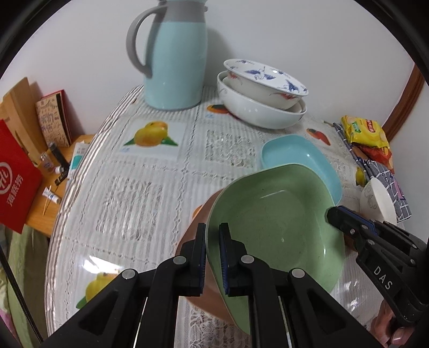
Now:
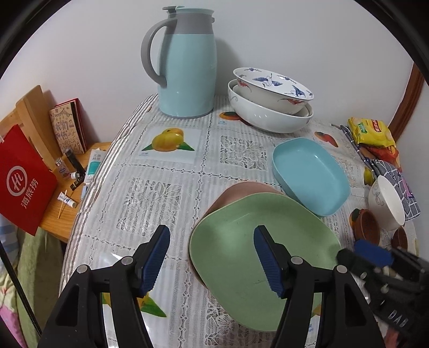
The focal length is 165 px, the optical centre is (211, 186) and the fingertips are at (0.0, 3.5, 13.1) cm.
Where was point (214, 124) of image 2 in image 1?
[201, 117]
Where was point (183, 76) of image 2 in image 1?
[170, 66]
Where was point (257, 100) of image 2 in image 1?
[248, 94]
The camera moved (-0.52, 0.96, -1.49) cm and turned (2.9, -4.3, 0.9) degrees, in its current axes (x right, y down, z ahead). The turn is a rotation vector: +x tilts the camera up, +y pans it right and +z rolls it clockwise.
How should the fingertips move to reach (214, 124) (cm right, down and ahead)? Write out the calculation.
In image 1: (201, 117)
Lens distortion: small
Corrected for the turn = (201, 117) rotated by (-2.9, 4.3, -0.9) degrees = (212, 127)
Shift in y = 127 - 124 = 3 px, too small to triangulate
Estimated depth ~ 31.1 cm
Right of the camera ~ 0.6 cm
Down from the camera ~ -12.3 cm
From the fingertips = (right, down, depth) - fingertips = (0.6, -12.3, 31.1) - (0.0, 3.5, 13.1) = (0.6, -15.8, 18.0) cm
Between the fingers? no
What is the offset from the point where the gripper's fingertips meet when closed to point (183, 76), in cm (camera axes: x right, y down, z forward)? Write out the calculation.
In image 1: (170, 66)
Lens distortion: too large to triangulate
Estimated depth ~ 24.8 cm
Right of the camera ~ -5.1 cm
Down from the camera ~ -19.9 cm
From the fingertips = (right, down, depth) - fingertips = (-5.1, -19.9, 24.8) - (0.0, 3.5, 13.1) = (-5.1, -23.4, 11.7) cm
Between the fingers? no
